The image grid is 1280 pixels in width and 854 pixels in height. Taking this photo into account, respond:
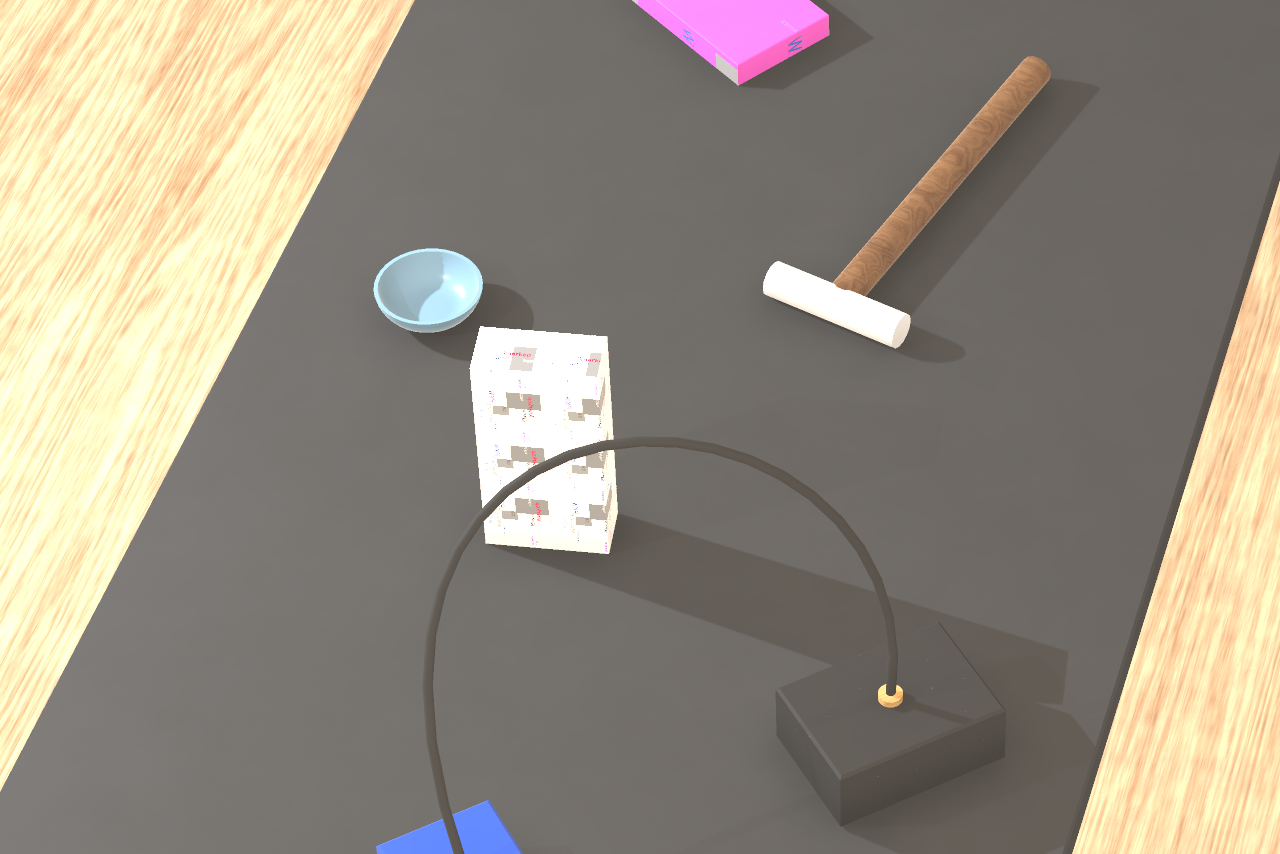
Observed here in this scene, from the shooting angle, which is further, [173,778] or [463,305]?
[463,305]

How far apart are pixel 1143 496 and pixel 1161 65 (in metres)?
0.460

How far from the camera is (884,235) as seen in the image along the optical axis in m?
3.299

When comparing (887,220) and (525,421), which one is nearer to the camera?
(525,421)

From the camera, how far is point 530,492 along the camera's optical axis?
3.087 m

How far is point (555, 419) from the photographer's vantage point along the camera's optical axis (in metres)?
3.030

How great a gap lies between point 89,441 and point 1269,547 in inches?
46.30

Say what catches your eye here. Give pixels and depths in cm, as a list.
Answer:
- box (538,422): 303.5 cm

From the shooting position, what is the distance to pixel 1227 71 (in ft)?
11.318

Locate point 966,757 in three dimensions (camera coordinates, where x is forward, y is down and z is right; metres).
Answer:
(2.957, 0.219, 0.216)

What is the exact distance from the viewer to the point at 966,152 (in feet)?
11.027

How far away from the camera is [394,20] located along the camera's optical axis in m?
4.906

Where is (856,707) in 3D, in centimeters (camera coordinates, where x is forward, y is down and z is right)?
(294.7, 18.5, 14.3)

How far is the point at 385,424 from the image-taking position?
126.68 inches

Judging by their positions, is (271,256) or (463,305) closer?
(463,305)

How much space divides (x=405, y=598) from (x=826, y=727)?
33.8 cm

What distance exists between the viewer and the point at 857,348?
3254 millimetres

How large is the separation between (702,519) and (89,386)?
4.971ft
